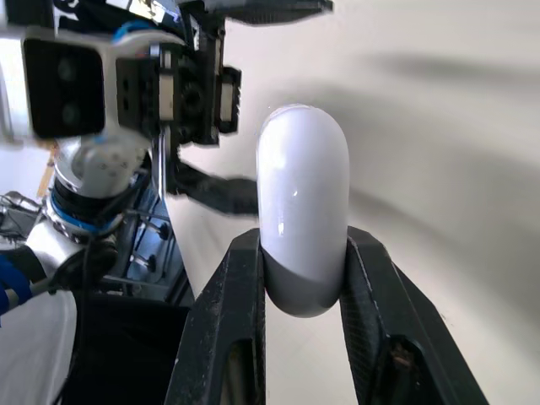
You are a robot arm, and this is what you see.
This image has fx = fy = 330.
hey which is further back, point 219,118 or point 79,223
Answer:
point 79,223
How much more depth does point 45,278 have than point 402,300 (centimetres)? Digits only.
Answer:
25.6
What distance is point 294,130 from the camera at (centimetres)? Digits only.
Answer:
7.4
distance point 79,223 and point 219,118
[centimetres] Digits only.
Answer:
20.5
